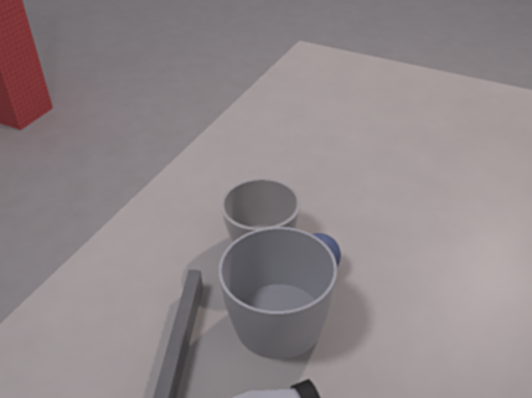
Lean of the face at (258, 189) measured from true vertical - 7 deg
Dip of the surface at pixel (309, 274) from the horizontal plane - 81 deg
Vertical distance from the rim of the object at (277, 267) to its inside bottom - 6.1 cm
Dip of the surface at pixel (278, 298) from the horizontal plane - 0 deg
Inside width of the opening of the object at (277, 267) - 8.8 cm
